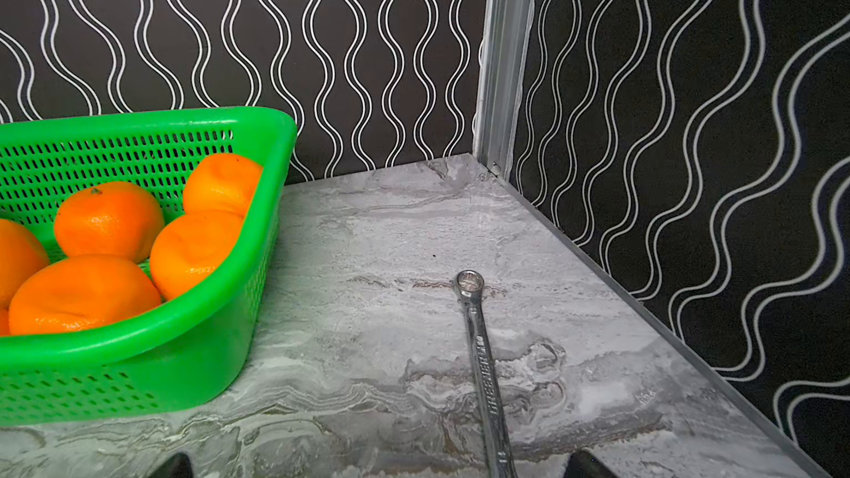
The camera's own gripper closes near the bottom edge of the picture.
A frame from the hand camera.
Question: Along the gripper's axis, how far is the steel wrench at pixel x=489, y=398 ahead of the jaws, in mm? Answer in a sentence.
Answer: The approach-axis offset between the TCP and the steel wrench at pixel x=489, y=398 is 108 millimetres.

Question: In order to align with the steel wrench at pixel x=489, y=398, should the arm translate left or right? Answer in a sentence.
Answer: In this image, the steel wrench at pixel x=489, y=398 sits on the gripper's right.

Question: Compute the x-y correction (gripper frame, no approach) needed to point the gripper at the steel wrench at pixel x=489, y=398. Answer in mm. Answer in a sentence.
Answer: The alignment correction needed for the steel wrench at pixel x=489, y=398 in the end effector's frame is 63 millimetres to the right and 83 millimetres down.

